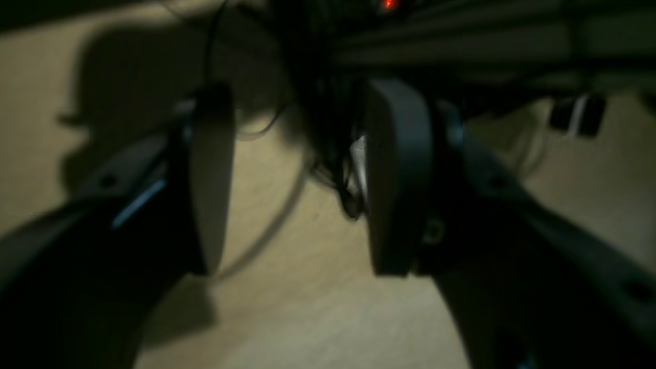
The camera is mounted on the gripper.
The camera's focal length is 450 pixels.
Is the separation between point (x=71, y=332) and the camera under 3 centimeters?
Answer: no
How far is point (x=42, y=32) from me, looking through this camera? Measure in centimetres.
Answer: 77.6 centimeters
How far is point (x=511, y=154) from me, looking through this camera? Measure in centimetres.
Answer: 107.8 centimeters
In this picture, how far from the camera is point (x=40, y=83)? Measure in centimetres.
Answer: 79.3 centimeters
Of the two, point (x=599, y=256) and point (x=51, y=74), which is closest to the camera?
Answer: point (x=599, y=256)
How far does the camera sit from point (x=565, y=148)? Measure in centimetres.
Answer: 110.1 centimeters
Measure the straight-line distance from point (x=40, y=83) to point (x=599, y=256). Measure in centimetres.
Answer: 94.0 centimeters
